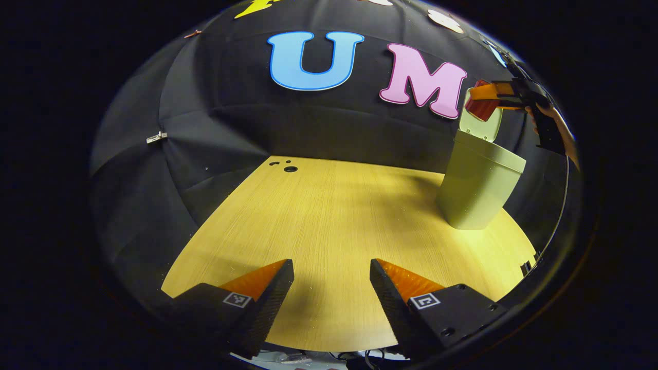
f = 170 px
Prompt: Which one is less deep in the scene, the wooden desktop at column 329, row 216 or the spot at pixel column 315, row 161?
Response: The wooden desktop at column 329, row 216

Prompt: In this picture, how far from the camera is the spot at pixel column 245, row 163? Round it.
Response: ~26 inches

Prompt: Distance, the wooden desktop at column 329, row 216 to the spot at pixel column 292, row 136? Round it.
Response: ~16 inches

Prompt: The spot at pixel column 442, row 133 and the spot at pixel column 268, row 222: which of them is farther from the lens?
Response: The spot at pixel column 442, row 133

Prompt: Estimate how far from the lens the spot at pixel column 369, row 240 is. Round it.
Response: ~14 inches

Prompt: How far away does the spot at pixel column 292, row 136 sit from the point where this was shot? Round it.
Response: ~24 inches

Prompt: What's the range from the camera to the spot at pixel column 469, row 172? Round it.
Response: ~12 inches

